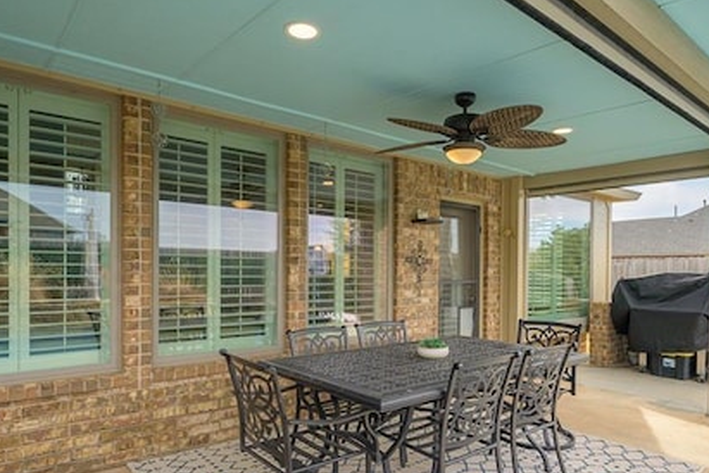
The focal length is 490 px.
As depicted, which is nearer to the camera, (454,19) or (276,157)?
(454,19)

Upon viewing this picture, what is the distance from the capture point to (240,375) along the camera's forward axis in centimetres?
245

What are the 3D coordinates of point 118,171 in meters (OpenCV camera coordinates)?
(-1.65, -0.44, 3.42)

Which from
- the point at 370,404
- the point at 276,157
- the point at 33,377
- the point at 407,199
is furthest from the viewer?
the point at 407,199

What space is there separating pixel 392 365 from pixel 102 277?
2077mm

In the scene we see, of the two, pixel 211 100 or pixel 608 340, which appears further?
pixel 608 340

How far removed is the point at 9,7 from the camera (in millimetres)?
2386

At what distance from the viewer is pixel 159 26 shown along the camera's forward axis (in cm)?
257

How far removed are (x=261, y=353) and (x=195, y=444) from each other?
0.87 meters

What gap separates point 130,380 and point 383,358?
178 centimetres

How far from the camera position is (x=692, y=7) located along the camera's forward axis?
2356 mm

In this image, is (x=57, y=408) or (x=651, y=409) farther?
(x=651, y=409)

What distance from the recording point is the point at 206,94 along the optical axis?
3.52 m

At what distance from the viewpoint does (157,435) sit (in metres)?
3.40

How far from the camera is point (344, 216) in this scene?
4.87m

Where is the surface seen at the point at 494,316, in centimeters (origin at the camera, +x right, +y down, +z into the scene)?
(178, 104, 628)

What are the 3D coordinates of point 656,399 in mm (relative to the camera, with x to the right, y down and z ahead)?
(3154, 1722, 5125)

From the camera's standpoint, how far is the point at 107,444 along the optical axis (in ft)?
10.4

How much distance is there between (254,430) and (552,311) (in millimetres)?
5736

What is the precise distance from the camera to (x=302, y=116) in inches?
158

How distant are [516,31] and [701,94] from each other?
1.28 meters

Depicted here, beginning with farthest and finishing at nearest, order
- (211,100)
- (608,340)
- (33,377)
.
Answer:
(608,340), (211,100), (33,377)

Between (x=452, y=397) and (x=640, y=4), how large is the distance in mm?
1988
